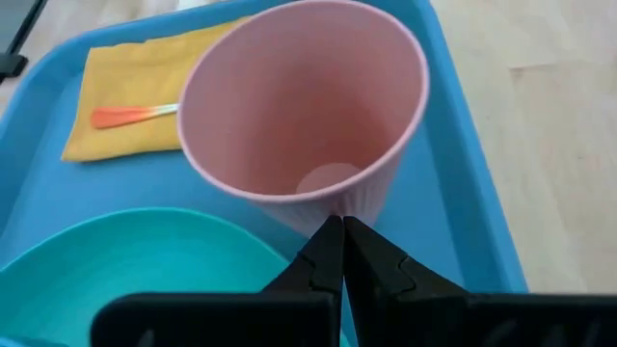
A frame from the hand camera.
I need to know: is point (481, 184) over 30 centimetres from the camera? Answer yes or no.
No.
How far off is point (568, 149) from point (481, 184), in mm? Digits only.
74
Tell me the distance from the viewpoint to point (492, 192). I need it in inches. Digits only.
6.3
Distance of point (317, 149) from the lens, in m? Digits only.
0.170
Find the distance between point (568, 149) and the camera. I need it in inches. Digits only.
7.4
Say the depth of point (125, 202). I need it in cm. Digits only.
22.7
